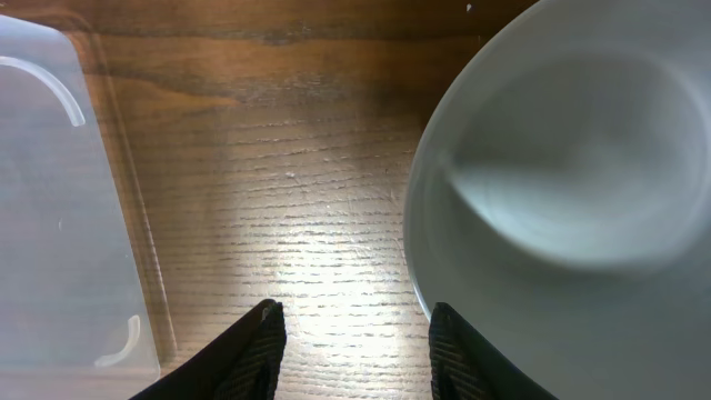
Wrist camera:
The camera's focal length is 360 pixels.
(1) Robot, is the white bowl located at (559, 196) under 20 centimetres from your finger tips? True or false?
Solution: true
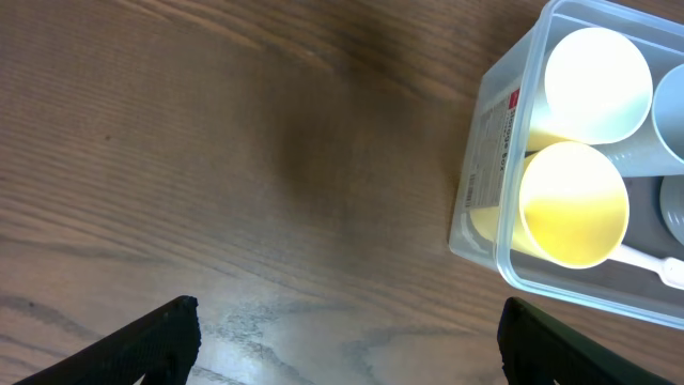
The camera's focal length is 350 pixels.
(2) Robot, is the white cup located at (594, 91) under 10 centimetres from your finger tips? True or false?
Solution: false
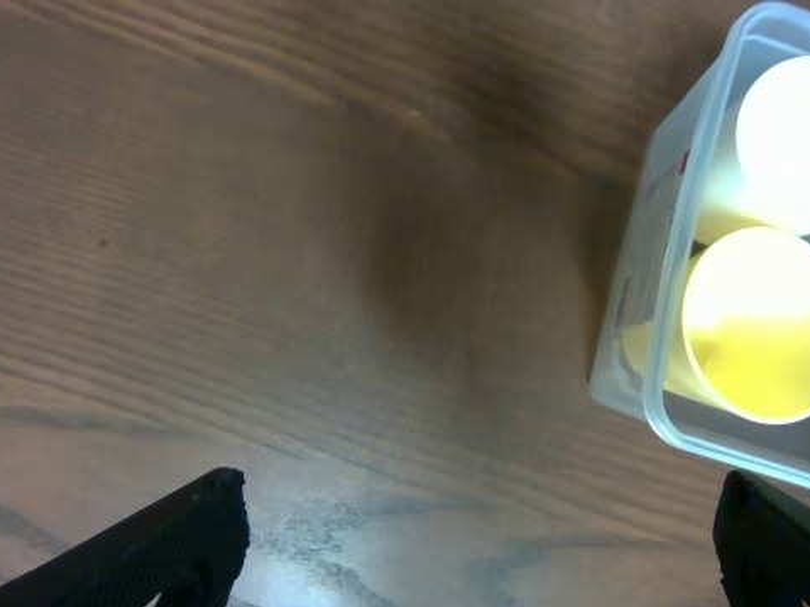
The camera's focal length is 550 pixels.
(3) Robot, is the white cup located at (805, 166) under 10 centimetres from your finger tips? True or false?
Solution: false
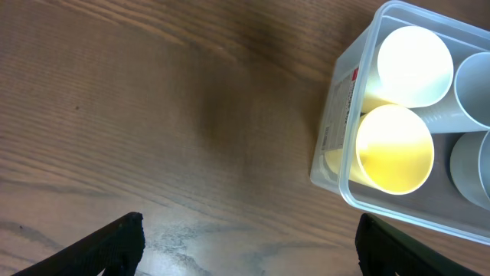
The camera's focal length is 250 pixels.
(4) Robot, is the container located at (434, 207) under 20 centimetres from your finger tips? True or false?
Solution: false
